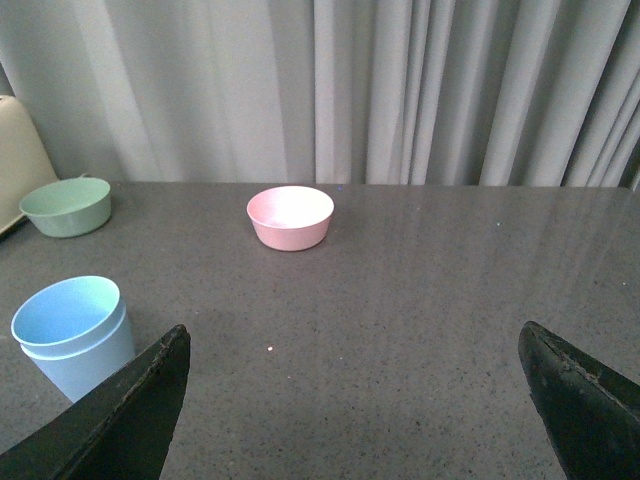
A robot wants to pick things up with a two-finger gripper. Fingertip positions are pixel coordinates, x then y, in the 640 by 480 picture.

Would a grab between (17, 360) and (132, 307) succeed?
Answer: Yes

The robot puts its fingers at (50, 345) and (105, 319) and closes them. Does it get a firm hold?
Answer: No

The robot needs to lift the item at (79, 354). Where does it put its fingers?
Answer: [[16, 361], [134, 309]]

